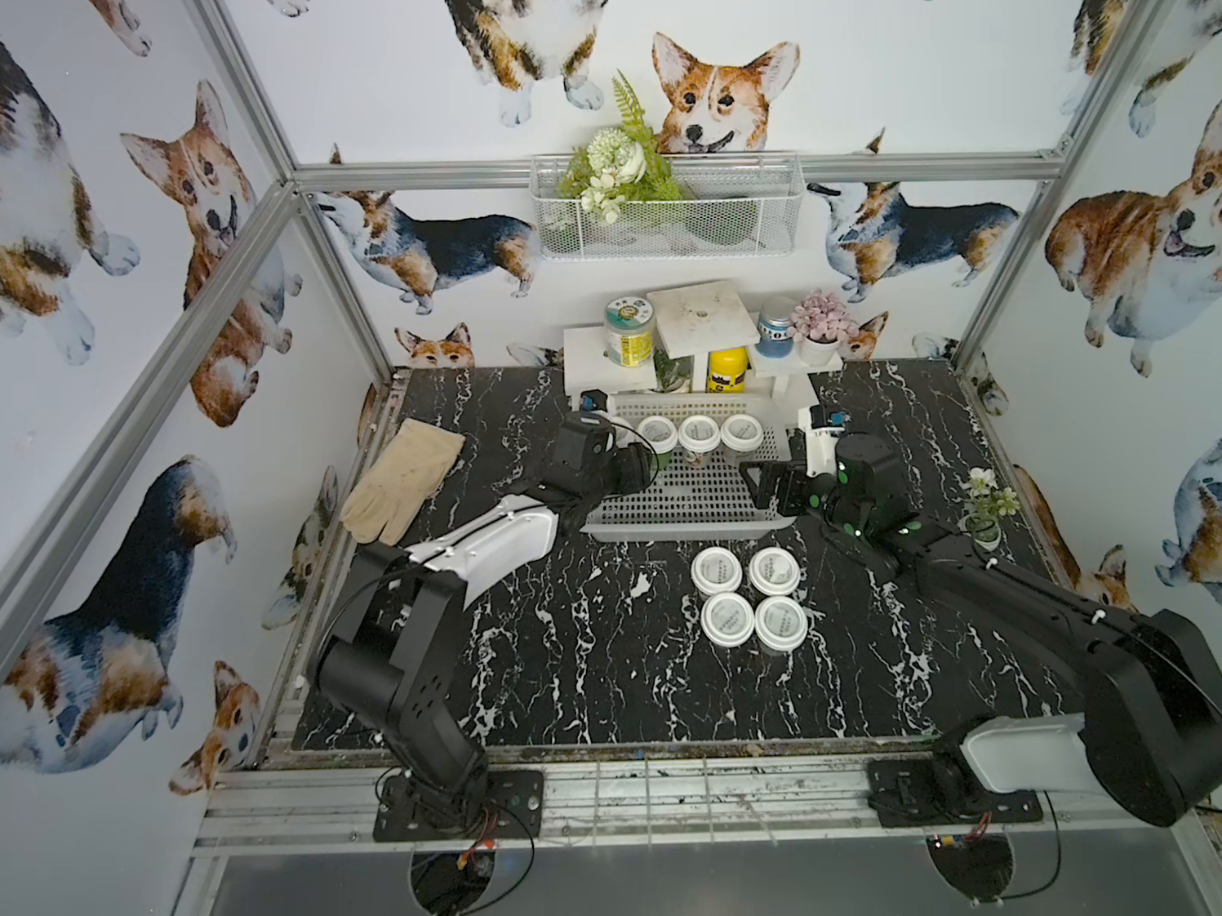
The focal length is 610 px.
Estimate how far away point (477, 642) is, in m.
0.886
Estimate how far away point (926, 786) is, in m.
0.755
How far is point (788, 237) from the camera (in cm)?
96.1
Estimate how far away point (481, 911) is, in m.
0.693
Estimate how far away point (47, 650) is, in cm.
55.6
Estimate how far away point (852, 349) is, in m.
1.267
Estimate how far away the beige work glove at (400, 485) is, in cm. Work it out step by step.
Endpoints: (355, 542), (444, 428)
Actual size: about 24.7 cm
Size in pixels = sqrt((444 - 355)^2 + (542 - 428)^2) = 145 px
Depth = focal length * actual size / size in pixels = 610 * 24.7 / 145 = 103.9 cm
